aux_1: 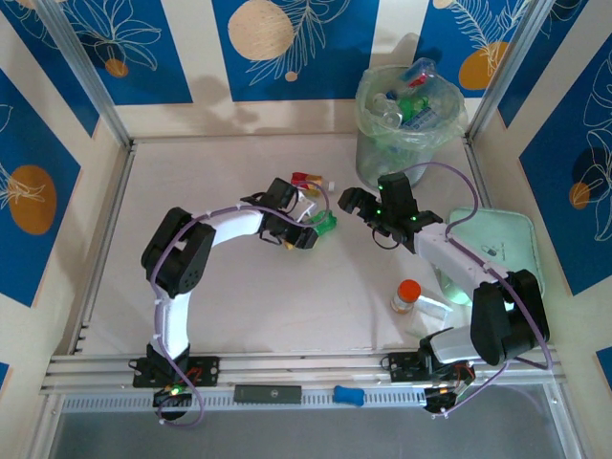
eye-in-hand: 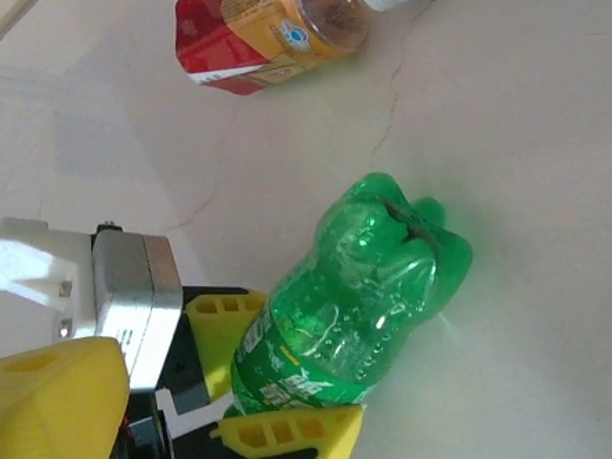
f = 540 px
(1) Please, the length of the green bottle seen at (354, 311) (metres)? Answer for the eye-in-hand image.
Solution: 0.107 m.
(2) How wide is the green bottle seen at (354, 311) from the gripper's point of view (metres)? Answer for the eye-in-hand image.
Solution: 0.053 m.
